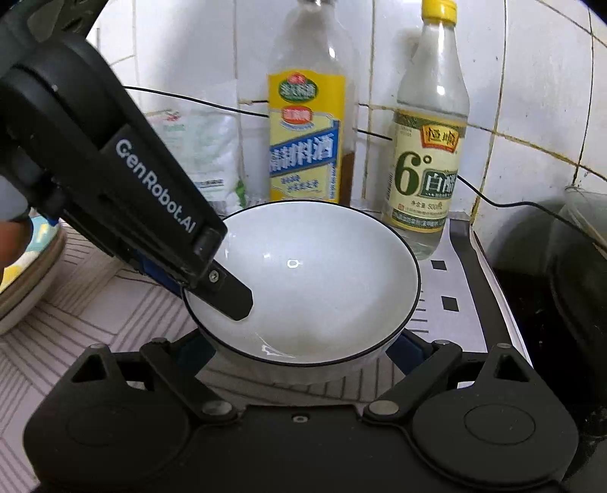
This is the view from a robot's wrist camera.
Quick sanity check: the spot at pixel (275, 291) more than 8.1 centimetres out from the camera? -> yes
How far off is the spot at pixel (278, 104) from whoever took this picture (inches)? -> 8.6 inches, roughly.
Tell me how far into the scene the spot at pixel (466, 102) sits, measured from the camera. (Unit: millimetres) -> I'd estimate 176 millimetres.
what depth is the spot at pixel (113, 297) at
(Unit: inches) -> The depth is 8.2 inches.
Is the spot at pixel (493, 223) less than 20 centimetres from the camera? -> no
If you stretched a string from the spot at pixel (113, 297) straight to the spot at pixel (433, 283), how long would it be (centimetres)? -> ~29.0 centimetres
